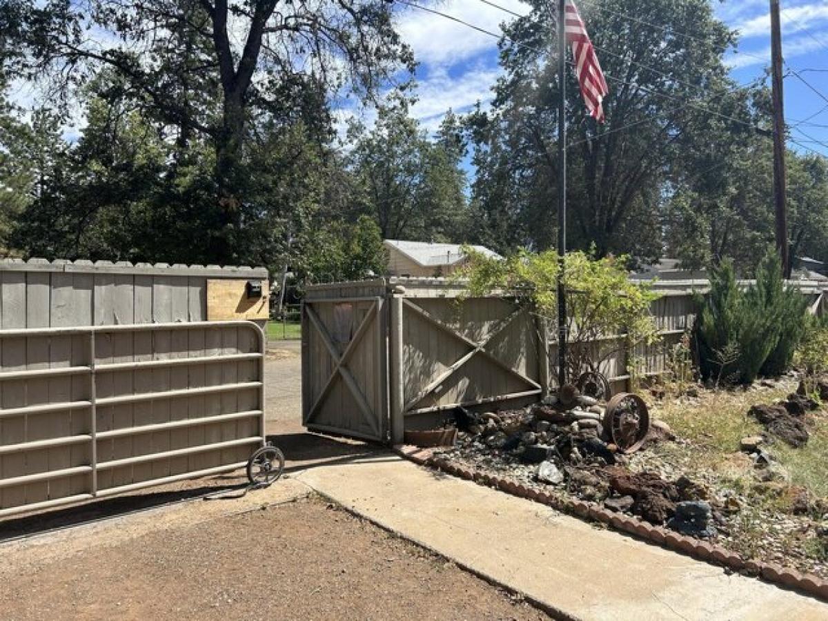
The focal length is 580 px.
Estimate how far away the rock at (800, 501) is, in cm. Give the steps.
Opposite edges: (798, 487), (798, 515)
Physical size ≈ 22.2 cm
Size in pixels = 515 - 487 = 28 px
Depth = focal length * physical size / size in pixels = 580 * 22.2 / 28 = 459.9 cm
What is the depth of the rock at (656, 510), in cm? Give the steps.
Opposite edges: (636, 497), (670, 517)
Physical size ≈ 31.7 cm
Size in pixels = sqrt((670 - 636)^2 + (517 - 497)^2) = 39 px
Depth = focal length * physical size / size in pixels = 580 * 31.7 / 39 = 471.4 cm
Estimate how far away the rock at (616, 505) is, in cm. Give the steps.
Opposite edges: (603, 504), (634, 501)
Physical size ≈ 25.4 cm
Size in pixels = sqrt((634 - 603)^2 + (504 - 501)^2) = 31 px
Depth = focal length * physical size / size in pixels = 580 * 25.4 / 31 = 475.2 cm
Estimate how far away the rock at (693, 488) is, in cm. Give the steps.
Opposite edges: (675, 489), (706, 489)
Physical size ≈ 25.8 cm
Size in pixels = 706 - 675 = 31 px
Depth = focal length * physical size / size in pixels = 580 * 25.8 / 31 = 482.7 cm
